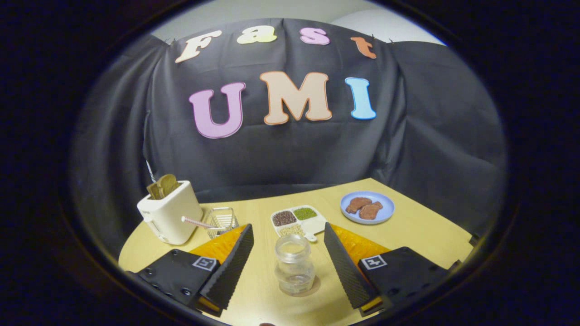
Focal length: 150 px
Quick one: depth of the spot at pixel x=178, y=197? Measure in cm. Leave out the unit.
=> 30.5
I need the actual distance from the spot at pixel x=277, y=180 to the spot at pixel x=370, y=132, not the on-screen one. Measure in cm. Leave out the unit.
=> 62.0
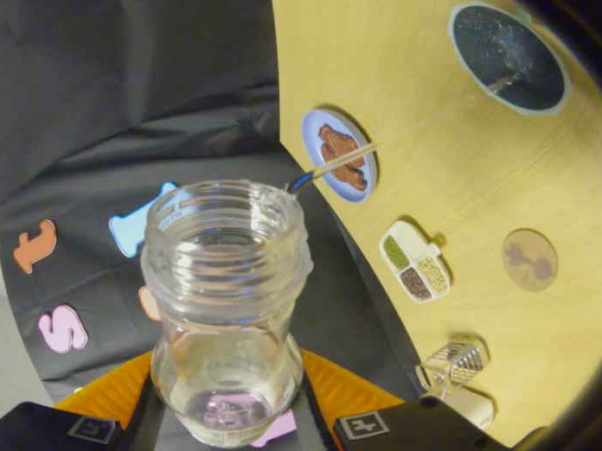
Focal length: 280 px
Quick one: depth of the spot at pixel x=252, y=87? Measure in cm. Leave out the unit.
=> 99.2
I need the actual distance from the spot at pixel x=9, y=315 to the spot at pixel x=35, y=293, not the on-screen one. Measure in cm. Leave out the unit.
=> 44.8
